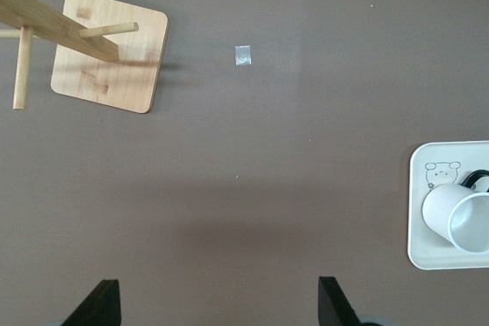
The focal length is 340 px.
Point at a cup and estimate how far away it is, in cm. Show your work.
Position in the image: (470, 217)
Edge pixels: (456, 184), (484, 253)
Apparent size = sqrt((484 - 456)^2 + (253 - 184)^2) = 74 px
Actual size: about 10.8 cm
Distance = focal length * actual size / apparent size = 340 * 10.8 / 74 = 49.6 cm
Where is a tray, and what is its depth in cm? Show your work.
Position in the image: (454, 158)
Edge pixels: (462, 142), (462, 268)
Apparent size = 268 - 142 = 126 px
Actual size: about 21.8 cm
Distance = focal length * actual size / apparent size = 340 * 21.8 / 126 = 58.8 cm
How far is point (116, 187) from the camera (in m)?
0.559
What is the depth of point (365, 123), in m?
0.548
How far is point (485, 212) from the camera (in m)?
0.517
